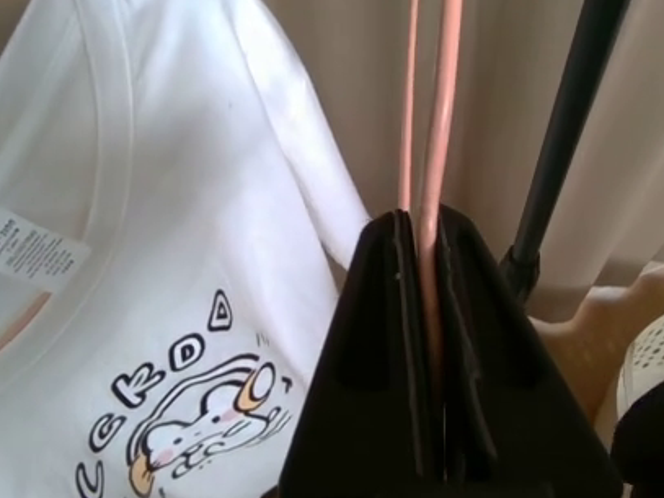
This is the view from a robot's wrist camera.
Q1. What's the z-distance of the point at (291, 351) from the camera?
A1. 54.6 centimeters.

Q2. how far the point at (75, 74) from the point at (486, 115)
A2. 49.4 centimeters.

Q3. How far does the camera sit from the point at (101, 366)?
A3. 32.3 centimeters.

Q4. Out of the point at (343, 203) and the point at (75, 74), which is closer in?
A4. The point at (75, 74).

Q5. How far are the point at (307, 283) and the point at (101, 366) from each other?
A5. 25.1 centimeters.

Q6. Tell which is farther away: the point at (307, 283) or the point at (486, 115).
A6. The point at (486, 115).

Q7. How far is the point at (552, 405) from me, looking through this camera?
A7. 7.7 centimeters.

